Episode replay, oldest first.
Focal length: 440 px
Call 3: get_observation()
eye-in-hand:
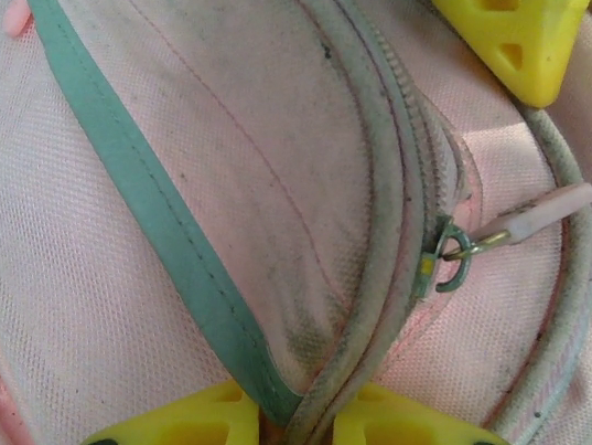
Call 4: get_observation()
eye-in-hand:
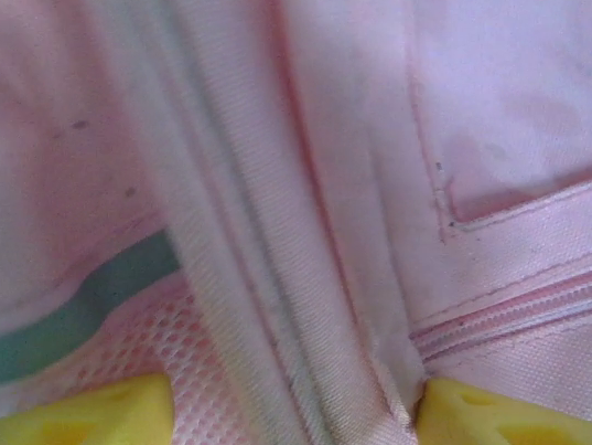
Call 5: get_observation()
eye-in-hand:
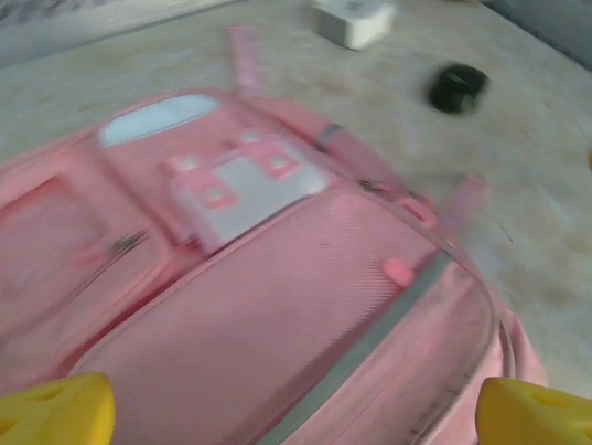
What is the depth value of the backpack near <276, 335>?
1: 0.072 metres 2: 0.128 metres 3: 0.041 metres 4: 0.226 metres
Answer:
4
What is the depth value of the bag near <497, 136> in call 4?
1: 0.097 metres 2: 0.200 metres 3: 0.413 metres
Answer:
1
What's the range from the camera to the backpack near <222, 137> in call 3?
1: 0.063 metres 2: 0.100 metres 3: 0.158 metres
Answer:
2
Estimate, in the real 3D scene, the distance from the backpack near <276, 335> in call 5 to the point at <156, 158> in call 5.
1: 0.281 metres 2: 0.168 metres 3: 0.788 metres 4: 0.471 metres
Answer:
2
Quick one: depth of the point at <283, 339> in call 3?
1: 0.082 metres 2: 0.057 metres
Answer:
1
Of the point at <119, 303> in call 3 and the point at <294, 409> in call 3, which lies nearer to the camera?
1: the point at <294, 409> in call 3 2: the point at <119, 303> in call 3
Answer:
1
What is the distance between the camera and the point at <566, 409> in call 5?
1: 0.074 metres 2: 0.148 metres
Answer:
1
